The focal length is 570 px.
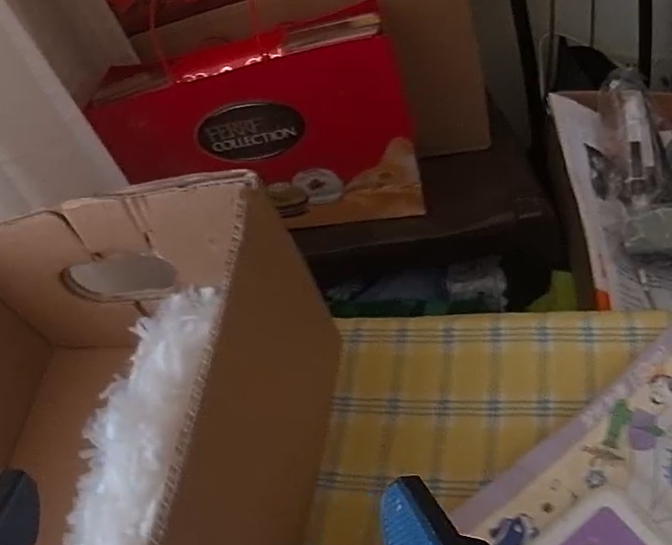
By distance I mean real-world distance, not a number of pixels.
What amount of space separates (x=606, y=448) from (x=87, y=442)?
1.085 ft

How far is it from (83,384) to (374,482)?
0.762ft

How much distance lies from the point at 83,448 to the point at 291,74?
0.38m

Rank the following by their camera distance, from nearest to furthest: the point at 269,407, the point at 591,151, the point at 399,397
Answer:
the point at 269,407 → the point at 399,397 → the point at 591,151

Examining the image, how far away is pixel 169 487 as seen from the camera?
16.6cm

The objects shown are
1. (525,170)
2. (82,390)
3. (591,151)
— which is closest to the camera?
(82,390)

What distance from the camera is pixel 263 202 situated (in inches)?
10.05

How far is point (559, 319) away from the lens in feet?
1.08

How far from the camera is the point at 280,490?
251 millimetres

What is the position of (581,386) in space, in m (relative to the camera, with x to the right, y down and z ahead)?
(0.144, 0.061, 0.299)

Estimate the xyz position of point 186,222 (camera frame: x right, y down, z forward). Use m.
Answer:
(-0.076, -0.026, 0.281)

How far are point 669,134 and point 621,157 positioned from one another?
7.9cm

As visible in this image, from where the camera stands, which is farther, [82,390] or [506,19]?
[506,19]

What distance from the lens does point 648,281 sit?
0.51m

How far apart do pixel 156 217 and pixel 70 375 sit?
7.50 inches

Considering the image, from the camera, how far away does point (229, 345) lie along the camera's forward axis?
209mm

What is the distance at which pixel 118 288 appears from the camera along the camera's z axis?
352mm

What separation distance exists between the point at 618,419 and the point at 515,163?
0.47 metres

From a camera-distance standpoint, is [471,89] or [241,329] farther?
[471,89]

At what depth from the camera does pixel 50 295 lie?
35.6 cm

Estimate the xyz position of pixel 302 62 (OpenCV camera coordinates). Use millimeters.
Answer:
(-24, -197, 505)

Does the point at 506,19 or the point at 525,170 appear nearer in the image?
the point at 525,170

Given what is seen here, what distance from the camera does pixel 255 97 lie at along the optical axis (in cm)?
53.6
